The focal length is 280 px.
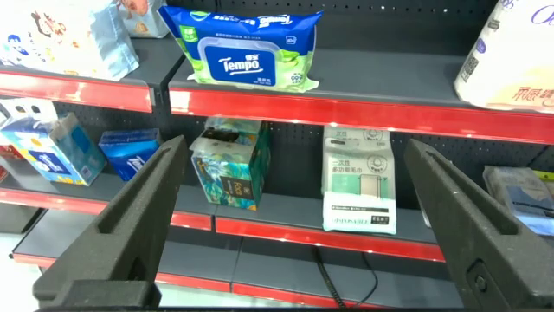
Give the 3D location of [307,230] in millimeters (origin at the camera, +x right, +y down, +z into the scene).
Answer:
(70, 159, 669)

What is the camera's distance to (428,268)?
942mm

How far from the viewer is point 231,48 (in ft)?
1.153

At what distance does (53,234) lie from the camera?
1055mm

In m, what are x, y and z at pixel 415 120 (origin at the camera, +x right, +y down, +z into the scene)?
(0.190, -0.058, 0.394)

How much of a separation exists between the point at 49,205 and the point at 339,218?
2.458ft

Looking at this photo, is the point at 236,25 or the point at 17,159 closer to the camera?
the point at 236,25

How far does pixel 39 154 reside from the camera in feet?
2.241

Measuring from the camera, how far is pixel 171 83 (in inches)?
16.47

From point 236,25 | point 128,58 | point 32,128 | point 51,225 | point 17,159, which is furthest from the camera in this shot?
point 51,225

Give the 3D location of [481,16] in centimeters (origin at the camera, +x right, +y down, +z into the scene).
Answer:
(38.6, -27.7, 53.7)

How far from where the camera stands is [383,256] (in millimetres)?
965

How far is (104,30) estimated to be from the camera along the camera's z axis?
0.382m

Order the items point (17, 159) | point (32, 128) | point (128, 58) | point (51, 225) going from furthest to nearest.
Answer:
point (51, 225) → point (17, 159) → point (32, 128) → point (128, 58)

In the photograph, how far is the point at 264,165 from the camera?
2.349 feet

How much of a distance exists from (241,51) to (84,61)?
23.5cm

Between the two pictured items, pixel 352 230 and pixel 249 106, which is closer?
pixel 249 106

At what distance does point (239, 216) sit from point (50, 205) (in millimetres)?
509

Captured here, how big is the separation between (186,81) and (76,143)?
0.460 metres

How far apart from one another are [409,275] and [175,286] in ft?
2.635

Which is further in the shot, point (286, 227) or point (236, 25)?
point (286, 227)

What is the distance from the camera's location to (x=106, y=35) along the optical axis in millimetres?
389

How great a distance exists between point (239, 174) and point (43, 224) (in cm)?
96.8
